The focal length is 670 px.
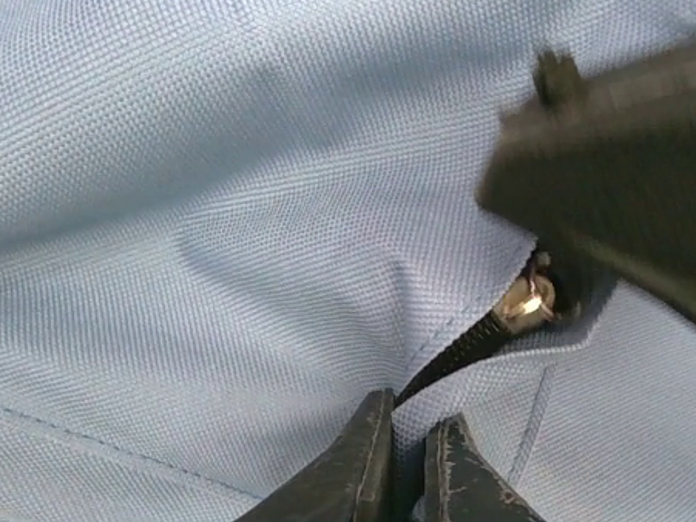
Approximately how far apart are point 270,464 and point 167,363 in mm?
33

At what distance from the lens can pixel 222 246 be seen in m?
0.16

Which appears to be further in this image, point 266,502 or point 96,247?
point 96,247

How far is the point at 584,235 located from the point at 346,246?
70mm

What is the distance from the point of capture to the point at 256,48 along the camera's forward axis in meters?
0.13

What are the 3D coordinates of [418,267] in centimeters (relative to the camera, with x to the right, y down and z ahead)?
(1.6, 0.2, 14.5)

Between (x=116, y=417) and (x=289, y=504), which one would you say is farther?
(x=116, y=417)

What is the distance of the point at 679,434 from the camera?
0.16 meters

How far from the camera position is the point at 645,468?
0.16m

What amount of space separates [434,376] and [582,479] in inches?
2.17

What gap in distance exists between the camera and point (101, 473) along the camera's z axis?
0.530ft

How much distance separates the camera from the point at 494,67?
13.7 cm

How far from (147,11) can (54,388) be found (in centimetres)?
8.6

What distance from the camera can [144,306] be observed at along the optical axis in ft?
0.52

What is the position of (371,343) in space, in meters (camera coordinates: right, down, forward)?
(0.006, 0.019, 0.151)

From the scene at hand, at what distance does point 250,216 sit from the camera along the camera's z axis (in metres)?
0.15

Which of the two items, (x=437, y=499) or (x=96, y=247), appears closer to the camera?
(x=437, y=499)

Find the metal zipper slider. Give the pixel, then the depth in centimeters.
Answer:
[530, 300], 13.4 centimeters
